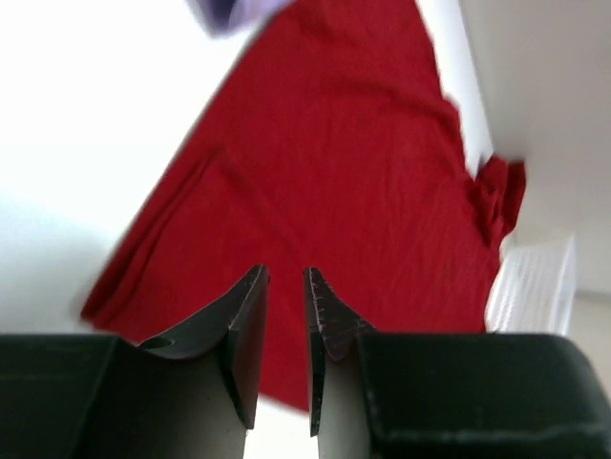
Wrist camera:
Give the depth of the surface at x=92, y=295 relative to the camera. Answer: 17.9 centimetres
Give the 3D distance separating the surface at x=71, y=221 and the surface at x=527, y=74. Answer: 56.1 centimetres
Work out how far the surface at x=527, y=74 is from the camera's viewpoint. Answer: 49.4 centimetres
